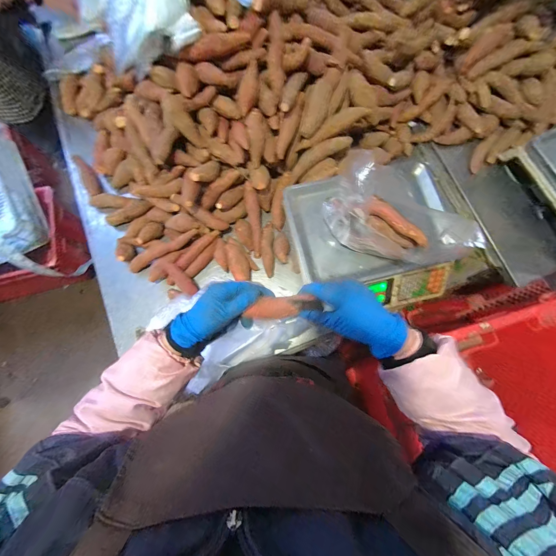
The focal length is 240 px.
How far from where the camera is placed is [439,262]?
1.671 ft

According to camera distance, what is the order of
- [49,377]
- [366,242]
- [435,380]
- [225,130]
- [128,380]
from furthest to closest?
1. [49,377]
2. [225,130]
3. [366,242]
4. [128,380]
5. [435,380]

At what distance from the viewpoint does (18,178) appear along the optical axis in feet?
3.509

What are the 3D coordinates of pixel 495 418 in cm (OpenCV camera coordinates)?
(23.3, 15.1, 25.6)

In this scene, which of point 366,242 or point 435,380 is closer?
point 435,380

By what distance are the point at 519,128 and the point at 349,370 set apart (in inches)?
32.04

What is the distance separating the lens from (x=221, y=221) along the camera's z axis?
1.960ft

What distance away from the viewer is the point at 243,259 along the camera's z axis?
1.890 ft

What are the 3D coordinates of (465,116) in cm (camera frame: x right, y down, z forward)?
(48.8, -42.0, 62.0)

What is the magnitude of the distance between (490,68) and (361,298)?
727 mm

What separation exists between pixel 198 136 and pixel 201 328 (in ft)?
1.437

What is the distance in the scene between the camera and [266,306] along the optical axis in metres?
0.350

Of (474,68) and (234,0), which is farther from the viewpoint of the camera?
(474,68)

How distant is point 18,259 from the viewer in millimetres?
1072

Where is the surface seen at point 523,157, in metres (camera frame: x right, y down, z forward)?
(0.599, -0.293, 0.581)

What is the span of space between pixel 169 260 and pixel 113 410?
0.360 metres

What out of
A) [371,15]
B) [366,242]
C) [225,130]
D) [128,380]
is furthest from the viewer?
[371,15]

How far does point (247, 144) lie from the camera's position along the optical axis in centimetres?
51.3

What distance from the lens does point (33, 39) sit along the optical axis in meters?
0.707

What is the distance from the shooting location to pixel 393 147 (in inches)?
25.77

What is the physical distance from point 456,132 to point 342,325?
2.232ft

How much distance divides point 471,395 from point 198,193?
0.600m

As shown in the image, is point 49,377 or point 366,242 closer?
point 366,242
